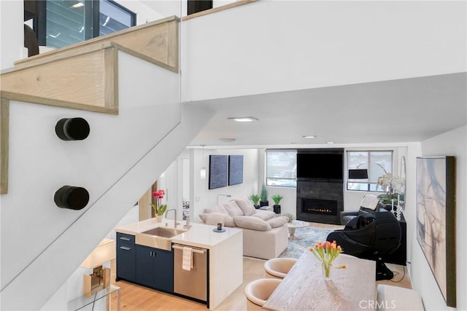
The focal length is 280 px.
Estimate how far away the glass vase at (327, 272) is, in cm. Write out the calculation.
Edge pixels: (326, 264), (326, 280)
Real span ~ 17.6 cm
Span in the image = 280 - 264 = 16 px
Distance = focal length * real span / span in the image = 280 * 17.6 / 16 = 308.0 cm
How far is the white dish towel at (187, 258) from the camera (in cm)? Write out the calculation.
Edge pixels: (188, 247), (187, 270)
Real span ~ 33.5 cm
Span in the image = sqrt((188 - 187)**2 + (270 - 247)**2) = 23 px
Distance = focal length * real span / span in the image = 280 * 33.5 / 23 = 407.8 cm
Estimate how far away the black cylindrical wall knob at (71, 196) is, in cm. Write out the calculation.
Edge pixels: (53, 197), (89, 197)
Real span ~ 9.0 cm
Span in the image = 89 - 53 = 36 px
Distance = focal length * real span / span in the image = 280 * 9.0 / 36 = 70.0 cm
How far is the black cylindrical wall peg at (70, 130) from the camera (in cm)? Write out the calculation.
Edge pixels: (55, 129), (90, 129)
Real span ~ 8.7 cm
Span in the image = 90 - 55 = 35 px
Distance = focal length * real span / span in the image = 280 * 8.7 / 35 = 69.6 cm
